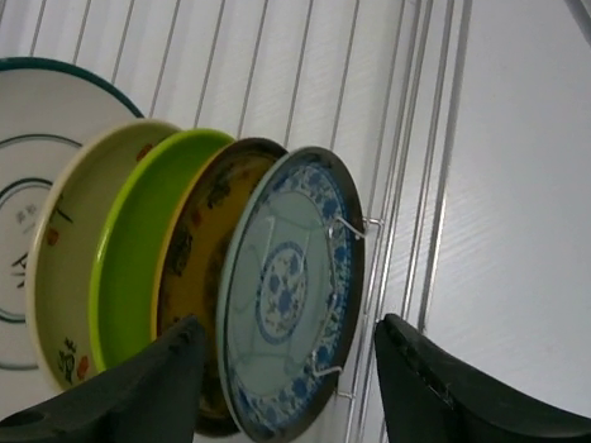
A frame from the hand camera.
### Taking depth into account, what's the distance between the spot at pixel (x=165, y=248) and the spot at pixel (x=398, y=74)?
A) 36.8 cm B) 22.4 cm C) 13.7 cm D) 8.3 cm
B

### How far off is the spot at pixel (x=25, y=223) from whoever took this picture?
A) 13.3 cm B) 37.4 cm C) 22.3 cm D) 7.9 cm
C

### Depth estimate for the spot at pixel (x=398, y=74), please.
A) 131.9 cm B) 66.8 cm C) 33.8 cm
C

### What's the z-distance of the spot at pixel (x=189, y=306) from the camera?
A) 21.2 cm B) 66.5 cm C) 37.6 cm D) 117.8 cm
A

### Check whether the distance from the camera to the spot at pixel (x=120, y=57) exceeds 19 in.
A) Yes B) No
B

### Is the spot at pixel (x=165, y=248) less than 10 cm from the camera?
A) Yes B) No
B

